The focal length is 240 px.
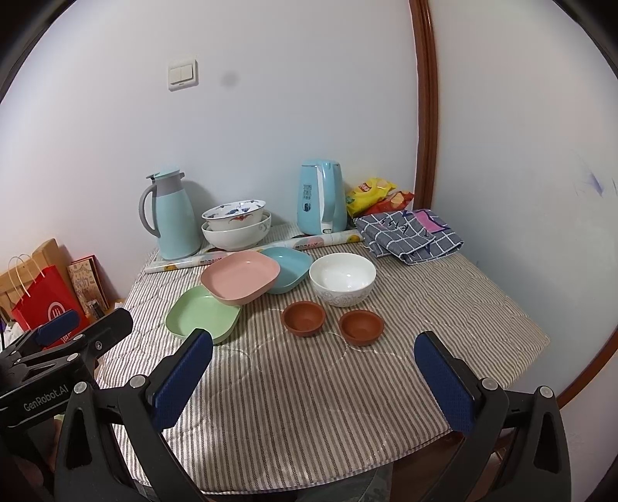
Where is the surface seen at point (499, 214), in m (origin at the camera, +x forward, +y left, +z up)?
(0.506, -0.521, 0.136)

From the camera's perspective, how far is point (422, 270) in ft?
1.719

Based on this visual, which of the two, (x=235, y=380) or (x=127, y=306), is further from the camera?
(x=127, y=306)

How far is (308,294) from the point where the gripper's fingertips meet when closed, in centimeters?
34.1

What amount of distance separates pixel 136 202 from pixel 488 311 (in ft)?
3.257

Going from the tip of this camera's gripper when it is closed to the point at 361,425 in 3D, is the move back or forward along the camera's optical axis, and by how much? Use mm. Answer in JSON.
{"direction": "forward", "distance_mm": 118}

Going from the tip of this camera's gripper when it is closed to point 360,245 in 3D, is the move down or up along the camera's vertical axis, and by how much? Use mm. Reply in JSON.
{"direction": "up", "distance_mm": 84}

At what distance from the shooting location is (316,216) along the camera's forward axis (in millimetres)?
628

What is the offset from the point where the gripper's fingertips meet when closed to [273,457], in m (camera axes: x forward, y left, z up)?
(0.082, 0.049, -0.196)

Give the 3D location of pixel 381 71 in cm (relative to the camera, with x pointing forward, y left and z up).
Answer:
(57.8, -22.5, 63.9)

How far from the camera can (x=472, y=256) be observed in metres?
0.648

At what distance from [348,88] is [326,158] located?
0.252 m

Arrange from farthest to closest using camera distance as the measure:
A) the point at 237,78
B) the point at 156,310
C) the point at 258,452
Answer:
the point at 237,78 > the point at 156,310 > the point at 258,452

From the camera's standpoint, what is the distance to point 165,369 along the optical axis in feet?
0.236

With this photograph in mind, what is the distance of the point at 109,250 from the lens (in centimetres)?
61.6

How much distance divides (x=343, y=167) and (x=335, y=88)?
27.1 centimetres

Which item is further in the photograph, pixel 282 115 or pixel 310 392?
pixel 282 115

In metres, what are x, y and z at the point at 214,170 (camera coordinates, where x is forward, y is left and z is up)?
(0.623, 0.294, 0.276)

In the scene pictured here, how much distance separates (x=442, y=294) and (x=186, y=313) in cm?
52.7

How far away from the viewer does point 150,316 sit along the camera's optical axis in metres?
0.407

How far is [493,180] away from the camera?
0.500 meters

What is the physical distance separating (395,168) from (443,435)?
0.814 m

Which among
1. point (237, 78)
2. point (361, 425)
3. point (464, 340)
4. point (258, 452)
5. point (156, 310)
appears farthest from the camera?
point (237, 78)

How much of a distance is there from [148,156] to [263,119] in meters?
0.367

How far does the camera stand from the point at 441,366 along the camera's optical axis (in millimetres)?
79

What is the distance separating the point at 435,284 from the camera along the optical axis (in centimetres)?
48.4
